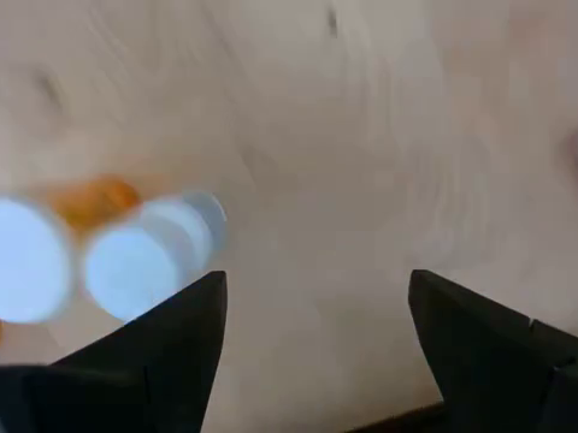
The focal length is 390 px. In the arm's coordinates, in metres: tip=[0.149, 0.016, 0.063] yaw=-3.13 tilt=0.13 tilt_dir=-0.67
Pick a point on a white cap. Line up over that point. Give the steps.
White cap: pixel (6, 247)
Going straight down, the gripper lands at: (318, 215)
Error right in the image ~ -0.099 m
Error up in the image ~ 0.004 m
Image right, in the arm's axes = (cos(yaw), sin(yaw)) = (cos(-3.13), sin(-3.13)) = (-1.000, -0.012)
Image up, in the arm's axes = (-sin(yaw), cos(yaw)) = (0.012, -1.000)
Move = error right * image right + error up * image up = -0.099 * (-1.000, -0.012) + 0.004 * (0.012, -1.000) = (0.099, -0.003) m
Goal = tip + move = (0.149, 0.016) + (0.099, -0.003) = (0.248, 0.013) m
Length of the move = sqrt(0.099**2 + (-0.003)**2) = 0.099 m
Lined up before moving (within 0.02 m)? 0.099 >= 0.02, so no
